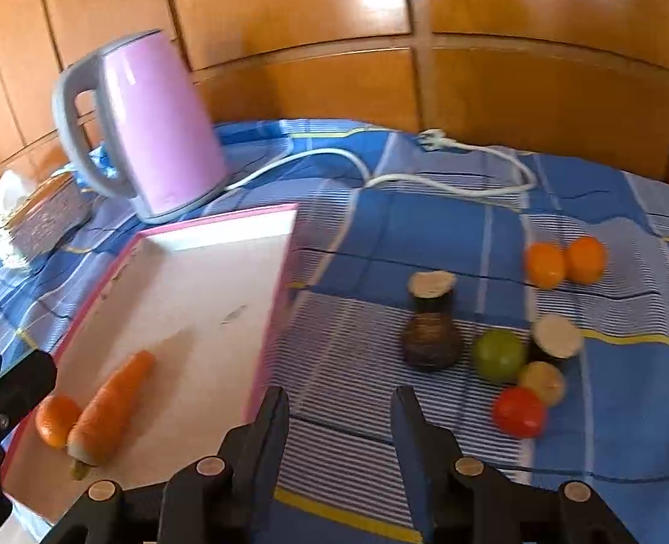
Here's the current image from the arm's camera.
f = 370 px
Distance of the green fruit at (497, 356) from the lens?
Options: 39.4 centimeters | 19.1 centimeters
19.1 centimeters
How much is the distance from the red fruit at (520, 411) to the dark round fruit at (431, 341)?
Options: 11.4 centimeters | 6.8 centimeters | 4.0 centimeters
6.8 centimeters
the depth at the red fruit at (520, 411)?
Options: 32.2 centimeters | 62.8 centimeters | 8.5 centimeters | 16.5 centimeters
16.5 centimeters
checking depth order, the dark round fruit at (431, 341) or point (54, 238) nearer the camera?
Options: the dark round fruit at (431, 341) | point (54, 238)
the dark round fruit at (431, 341)
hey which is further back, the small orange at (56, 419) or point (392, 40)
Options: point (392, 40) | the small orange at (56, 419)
point (392, 40)
